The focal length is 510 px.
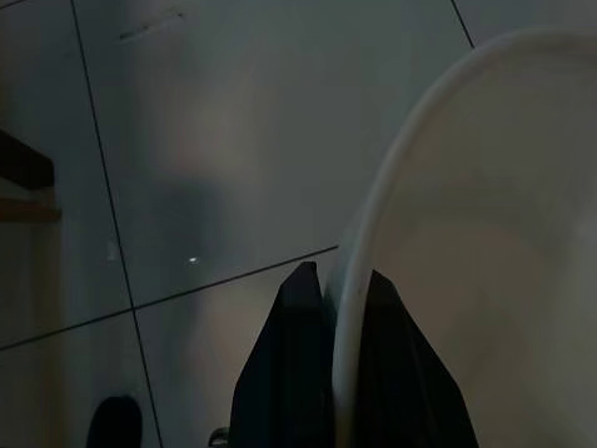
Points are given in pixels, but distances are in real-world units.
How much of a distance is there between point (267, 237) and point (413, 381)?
655 mm

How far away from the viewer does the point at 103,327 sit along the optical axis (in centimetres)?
72.1

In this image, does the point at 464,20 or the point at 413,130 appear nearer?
the point at 413,130

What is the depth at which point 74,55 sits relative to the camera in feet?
2.773

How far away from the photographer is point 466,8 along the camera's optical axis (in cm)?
77.8

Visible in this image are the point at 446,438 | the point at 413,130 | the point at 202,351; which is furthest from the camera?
the point at 202,351

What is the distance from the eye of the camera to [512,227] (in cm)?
13.7

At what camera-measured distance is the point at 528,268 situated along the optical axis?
5.58 inches

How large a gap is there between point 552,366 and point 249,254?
23.26 inches

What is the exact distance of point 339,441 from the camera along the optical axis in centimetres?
6.9

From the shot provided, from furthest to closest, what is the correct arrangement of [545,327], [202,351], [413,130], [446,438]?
[202,351], [545,327], [413,130], [446,438]

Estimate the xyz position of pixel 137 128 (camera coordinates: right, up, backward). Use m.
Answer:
(-0.260, 0.154, -0.801)

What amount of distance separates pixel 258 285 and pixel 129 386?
226 mm

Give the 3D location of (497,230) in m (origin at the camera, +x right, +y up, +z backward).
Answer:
(0.052, -0.002, -0.135)

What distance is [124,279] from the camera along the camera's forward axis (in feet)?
2.404

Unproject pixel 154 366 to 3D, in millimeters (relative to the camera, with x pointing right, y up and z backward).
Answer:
(-200, -197, -696)

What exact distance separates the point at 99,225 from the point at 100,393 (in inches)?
9.63

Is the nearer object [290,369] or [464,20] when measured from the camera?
[290,369]

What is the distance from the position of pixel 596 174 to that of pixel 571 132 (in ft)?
0.056

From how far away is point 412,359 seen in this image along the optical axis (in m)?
0.071

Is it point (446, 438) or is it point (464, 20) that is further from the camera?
point (464, 20)

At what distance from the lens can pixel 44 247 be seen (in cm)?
76.7

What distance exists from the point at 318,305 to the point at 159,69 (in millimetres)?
820
